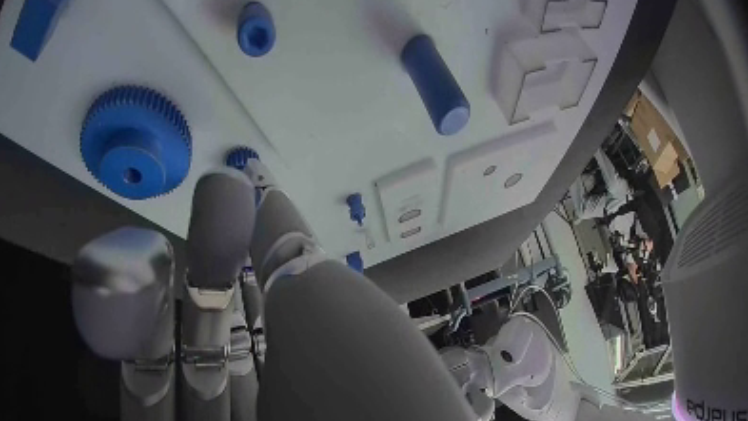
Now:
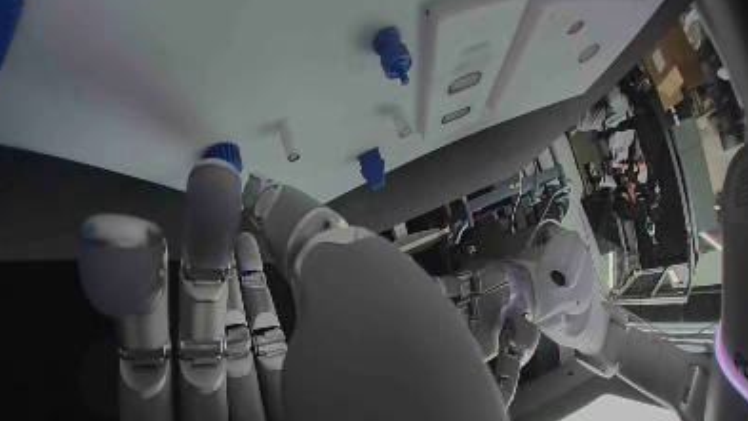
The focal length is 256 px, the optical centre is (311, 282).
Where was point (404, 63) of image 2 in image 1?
[361, 214]
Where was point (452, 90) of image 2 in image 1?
[401, 220]
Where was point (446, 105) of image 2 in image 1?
[400, 228]
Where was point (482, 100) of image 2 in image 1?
[429, 222]
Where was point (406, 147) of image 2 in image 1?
[377, 253]
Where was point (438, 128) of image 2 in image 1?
[400, 240]
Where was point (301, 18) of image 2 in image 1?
[306, 193]
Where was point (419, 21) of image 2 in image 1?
[372, 189]
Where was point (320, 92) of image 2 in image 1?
[317, 223]
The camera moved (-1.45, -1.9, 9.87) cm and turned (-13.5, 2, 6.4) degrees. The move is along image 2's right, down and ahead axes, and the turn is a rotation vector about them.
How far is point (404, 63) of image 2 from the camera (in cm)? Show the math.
Match in image 1: (361, 214)
Lens distortion: too large to triangulate
Estimated depth ≈ 9.1 cm
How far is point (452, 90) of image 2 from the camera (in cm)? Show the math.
Match in image 1: (401, 220)
Lens distortion: too large to triangulate
Estimated depth ≈ 12.8 cm
